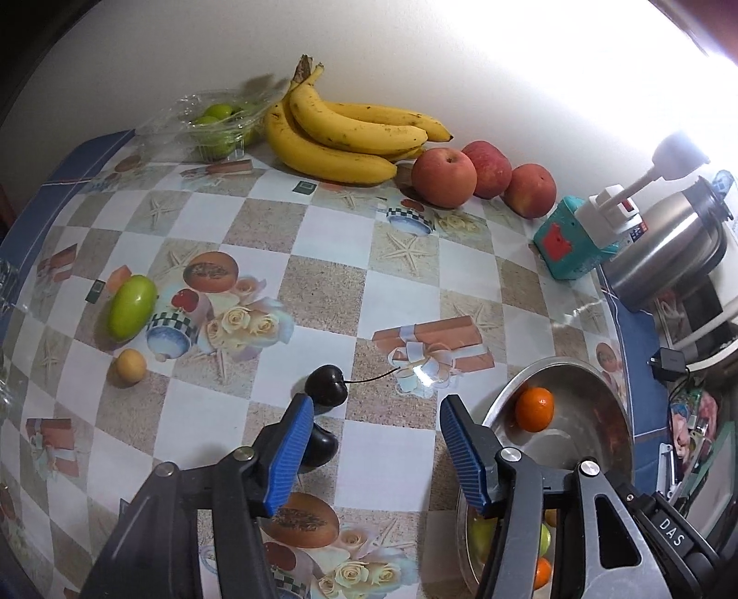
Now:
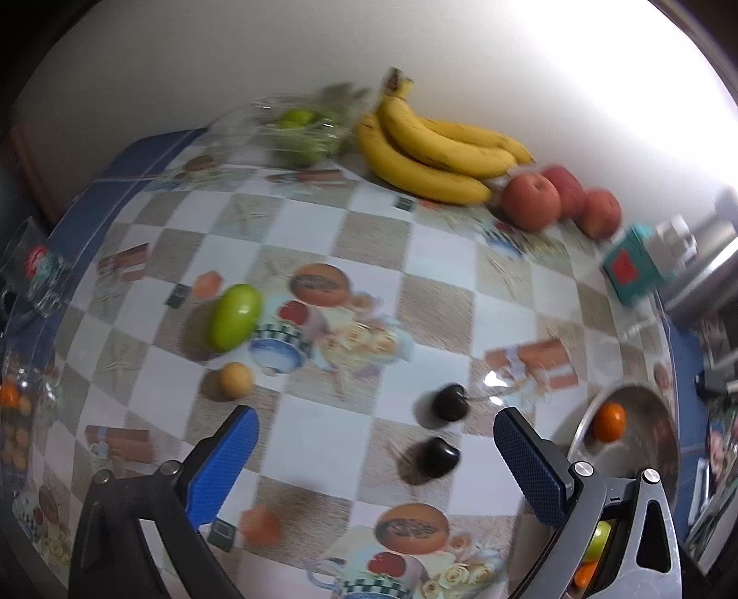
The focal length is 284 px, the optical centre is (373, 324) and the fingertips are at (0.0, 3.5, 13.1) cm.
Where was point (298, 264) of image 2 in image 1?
[194, 254]
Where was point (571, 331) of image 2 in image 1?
[486, 310]
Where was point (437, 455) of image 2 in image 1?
[314, 442]
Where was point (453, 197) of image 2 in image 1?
[357, 177]
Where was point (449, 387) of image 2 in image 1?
[322, 369]
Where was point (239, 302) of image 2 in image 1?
[132, 293]
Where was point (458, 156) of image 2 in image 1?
[360, 135]
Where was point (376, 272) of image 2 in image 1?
[263, 256]
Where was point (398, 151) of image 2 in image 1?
[302, 136]
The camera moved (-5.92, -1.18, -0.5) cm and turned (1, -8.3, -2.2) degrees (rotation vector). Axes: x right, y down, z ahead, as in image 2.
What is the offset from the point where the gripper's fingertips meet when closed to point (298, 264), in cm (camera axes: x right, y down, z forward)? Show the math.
In image 1: (194, 254)
Lens distortion: too large to triangulate
Depth by eye ≈ 23.5 cm
Right of the camera ≈ -6.5 cm
Down from the camera ≈ -5.2 cm
From the fingertips = (right, down, depth) - fingertips = (-6.5, -5.2, 23.5) - (0.0, 3.5, 13.1) = (-6.5, -8.7, 10.4) cm
Would the fingertips close on that exact spot? no
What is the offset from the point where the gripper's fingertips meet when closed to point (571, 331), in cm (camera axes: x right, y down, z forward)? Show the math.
In image 1: (486, 310)
Lens distortion: too large to triangulate
Depth by eye ≈ 23.3 cm
Right of the camera ≈ 19.7 cm
Down from the camera ≈ 0.7 cm
From the fingertips = (right, down, depth) - fingertips = (19.7, 0.7, 23.3) - (0.0, 3.5, 13.1) = (19.7, -2.8, 10.2) cm
Would the fingertips close on that exact spot? no
